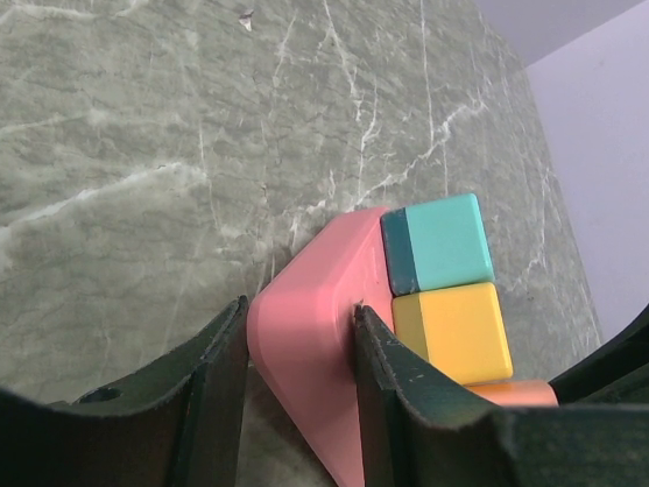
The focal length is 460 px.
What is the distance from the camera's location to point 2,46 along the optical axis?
0.158 m

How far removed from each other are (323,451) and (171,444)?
10.6cm

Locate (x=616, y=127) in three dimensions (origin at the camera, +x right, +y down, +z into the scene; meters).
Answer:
(0.438, -0.173, 0.683)

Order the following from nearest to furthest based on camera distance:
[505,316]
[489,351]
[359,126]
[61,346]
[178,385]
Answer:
[178,385] → [61,346] → [489,351] → [359,126] → [505,316]

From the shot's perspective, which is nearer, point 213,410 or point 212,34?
point 213,410

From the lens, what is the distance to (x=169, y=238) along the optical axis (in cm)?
18.2

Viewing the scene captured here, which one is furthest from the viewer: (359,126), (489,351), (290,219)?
(359,126)

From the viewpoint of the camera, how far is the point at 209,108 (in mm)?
219

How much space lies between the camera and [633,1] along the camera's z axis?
27.09 inches

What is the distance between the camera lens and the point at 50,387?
5.36 inches

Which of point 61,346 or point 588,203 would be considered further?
point 588,203

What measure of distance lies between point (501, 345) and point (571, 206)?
62.0 centimetres

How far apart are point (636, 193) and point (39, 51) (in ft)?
2.401

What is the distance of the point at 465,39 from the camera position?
22.19 inches

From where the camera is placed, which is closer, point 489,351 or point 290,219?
point 489,351

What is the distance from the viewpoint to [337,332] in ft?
0.440

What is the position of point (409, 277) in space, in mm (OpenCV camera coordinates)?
(37, 15, 201)

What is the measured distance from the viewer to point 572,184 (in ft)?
2.335

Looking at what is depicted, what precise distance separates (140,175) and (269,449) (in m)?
0.123

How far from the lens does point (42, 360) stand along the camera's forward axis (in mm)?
137

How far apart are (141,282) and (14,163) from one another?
0.056 metres

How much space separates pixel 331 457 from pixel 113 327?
0.090 m

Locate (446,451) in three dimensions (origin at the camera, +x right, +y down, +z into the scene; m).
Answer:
(0.013, 0.022, 0.047)
